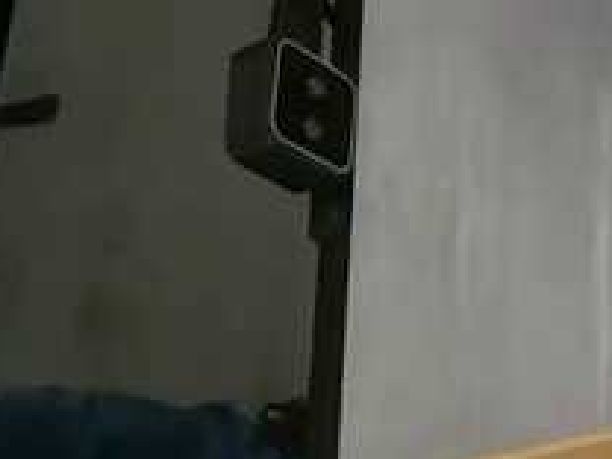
In this photo, of the surface at x=516, y=254 and the surface at x=45, y=107, the one closer to the camera is the surface at x=516, y=254.
In terms of distance to the camera, between the surface at x=586, y=69 and the surface at x=366, y=110 the larger belongs to the surface at x=366, y=110.
Measured from the camera, the surface at x=419, y=192 is 15 in away.
The camera sees the surface at x=598, y=204 at a depth of 13 in.
